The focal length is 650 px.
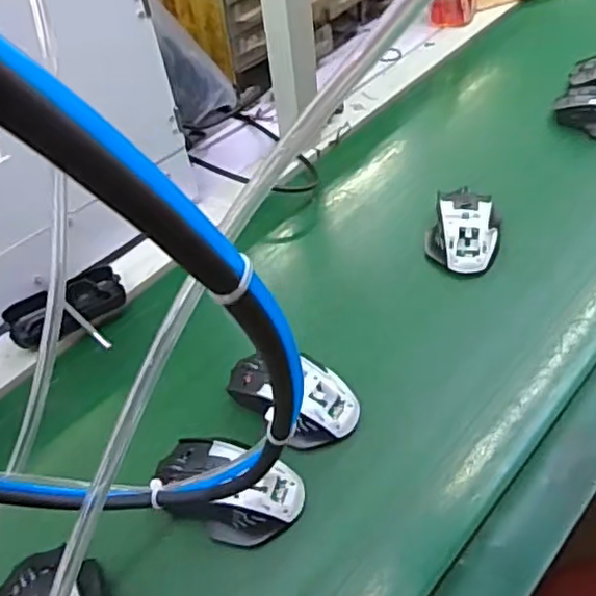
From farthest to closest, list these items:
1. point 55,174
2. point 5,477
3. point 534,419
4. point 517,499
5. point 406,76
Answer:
point 406,76 > point 55,174 > point 534,419 > point 517,499 > point 5,477

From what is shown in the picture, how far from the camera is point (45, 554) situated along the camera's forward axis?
0.471 m

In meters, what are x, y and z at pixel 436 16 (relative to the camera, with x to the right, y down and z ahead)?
(0.208, -0.420, 0.995)

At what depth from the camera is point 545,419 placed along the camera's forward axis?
0.528 meters

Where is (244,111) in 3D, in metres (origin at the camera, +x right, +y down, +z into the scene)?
(-0.069, -0.242, 0.873)

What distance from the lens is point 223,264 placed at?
15.0 cm

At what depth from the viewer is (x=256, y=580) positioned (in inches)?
18.47

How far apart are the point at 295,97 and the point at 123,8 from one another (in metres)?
0.226

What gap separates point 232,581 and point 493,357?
313 millimetres

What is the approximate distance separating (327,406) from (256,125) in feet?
1.494

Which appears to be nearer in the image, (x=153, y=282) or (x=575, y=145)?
(x=153, y=282)

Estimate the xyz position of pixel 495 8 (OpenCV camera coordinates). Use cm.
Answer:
(30.2, -43.9, 101.0)

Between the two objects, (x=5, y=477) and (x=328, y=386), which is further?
(x=328, y=386)

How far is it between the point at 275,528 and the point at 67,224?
1.141 ft

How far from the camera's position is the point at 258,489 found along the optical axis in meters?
0.483

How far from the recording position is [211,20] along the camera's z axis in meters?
0.811

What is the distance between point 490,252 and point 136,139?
0.367m

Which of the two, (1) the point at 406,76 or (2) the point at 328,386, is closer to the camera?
(2) the point at 328,386

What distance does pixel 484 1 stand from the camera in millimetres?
1015

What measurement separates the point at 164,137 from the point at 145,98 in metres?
0.047

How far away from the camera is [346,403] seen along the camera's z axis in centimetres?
54.4

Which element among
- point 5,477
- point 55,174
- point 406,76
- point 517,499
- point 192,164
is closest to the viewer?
point 5,477

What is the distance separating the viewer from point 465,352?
0.618 m
